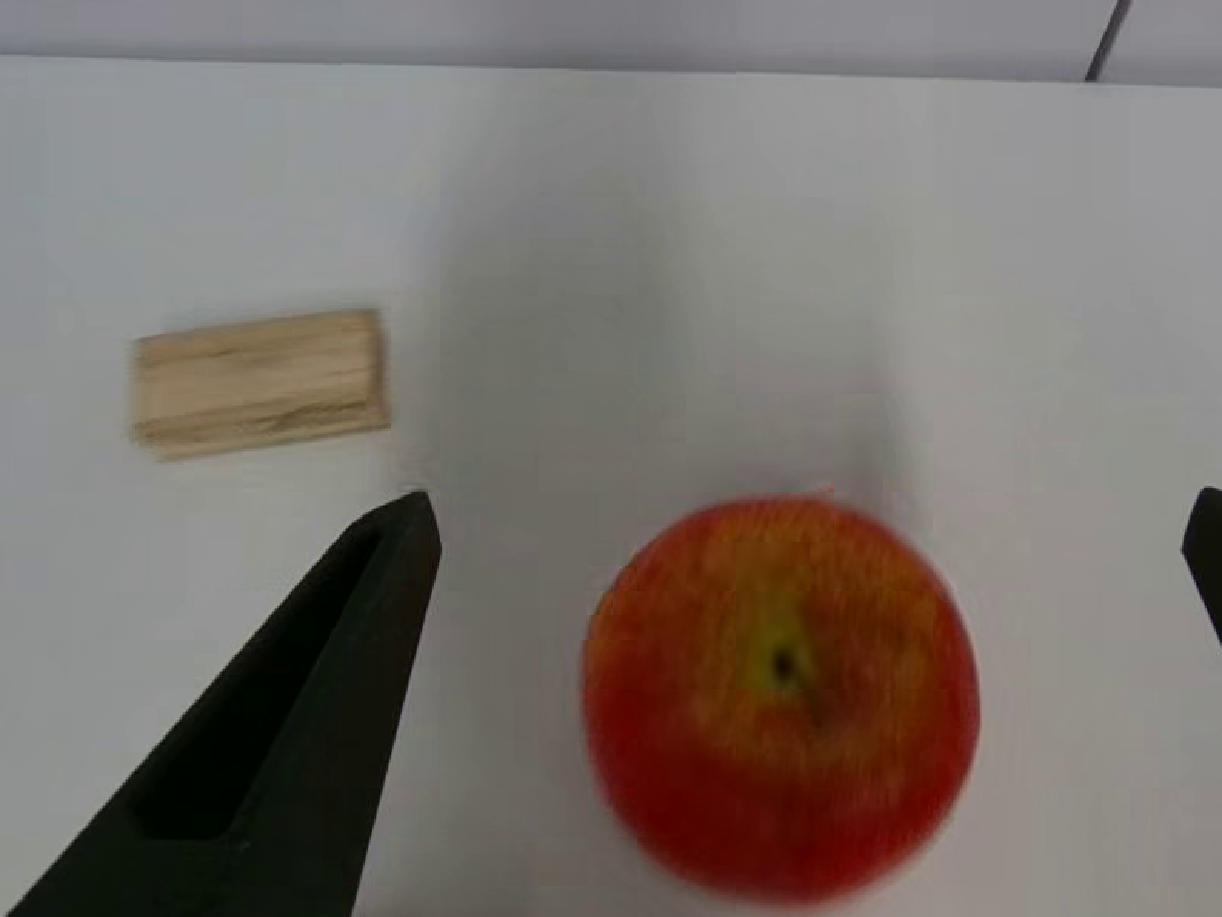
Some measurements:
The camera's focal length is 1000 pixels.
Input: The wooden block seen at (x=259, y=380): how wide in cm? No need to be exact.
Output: 3 centimeters
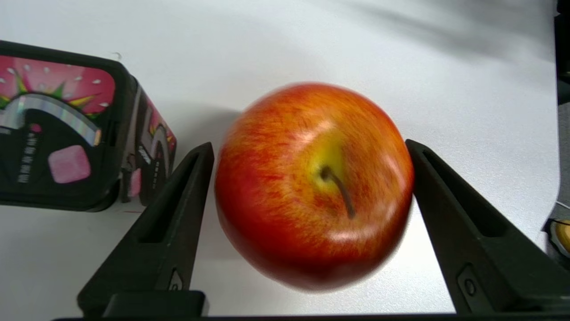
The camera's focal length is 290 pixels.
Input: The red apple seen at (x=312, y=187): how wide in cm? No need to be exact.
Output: 6 centimeters
